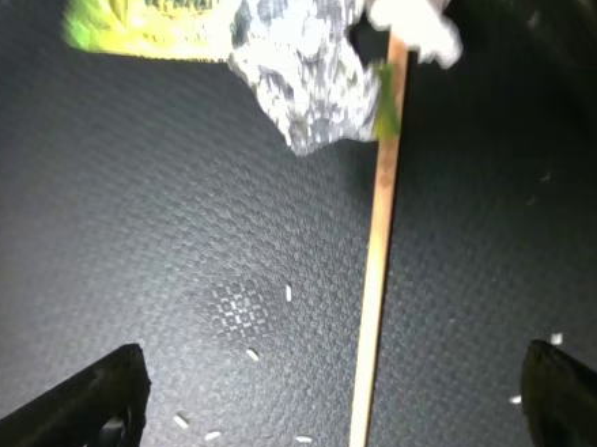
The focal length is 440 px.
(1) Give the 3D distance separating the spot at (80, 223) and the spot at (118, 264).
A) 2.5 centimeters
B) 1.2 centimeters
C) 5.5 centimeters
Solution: A) 2.5 centimeters
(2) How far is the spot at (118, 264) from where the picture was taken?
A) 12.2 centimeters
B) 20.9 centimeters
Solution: B) 20.9 centimeters
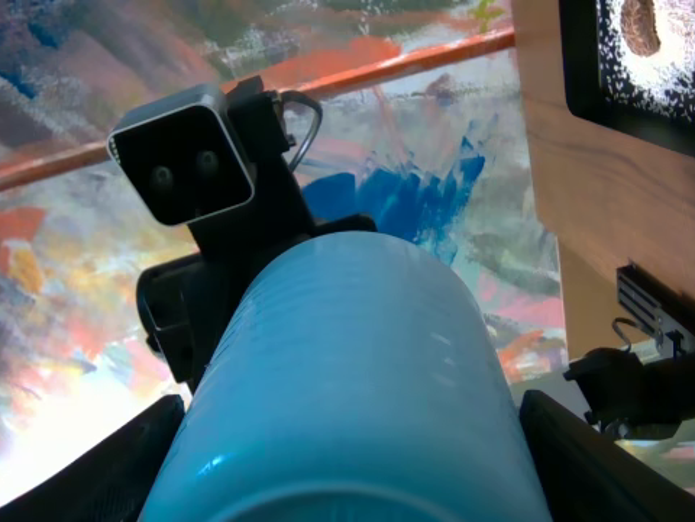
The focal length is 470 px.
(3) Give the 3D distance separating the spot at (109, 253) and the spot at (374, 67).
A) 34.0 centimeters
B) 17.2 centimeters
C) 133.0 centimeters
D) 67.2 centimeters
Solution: D) 67.2 centimeters
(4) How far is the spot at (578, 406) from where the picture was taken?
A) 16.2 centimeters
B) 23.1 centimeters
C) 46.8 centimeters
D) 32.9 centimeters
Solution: C) 46.8 centimeters
